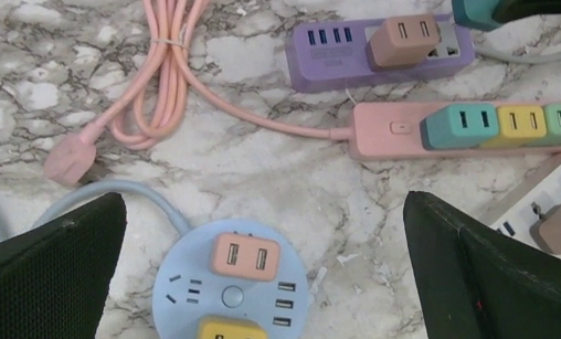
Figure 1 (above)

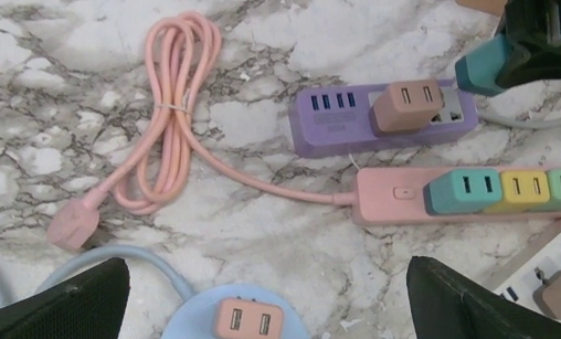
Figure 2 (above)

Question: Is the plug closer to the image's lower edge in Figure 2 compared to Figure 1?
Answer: yes

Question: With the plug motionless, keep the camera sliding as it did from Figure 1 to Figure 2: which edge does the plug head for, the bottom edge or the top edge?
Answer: the bottom edge

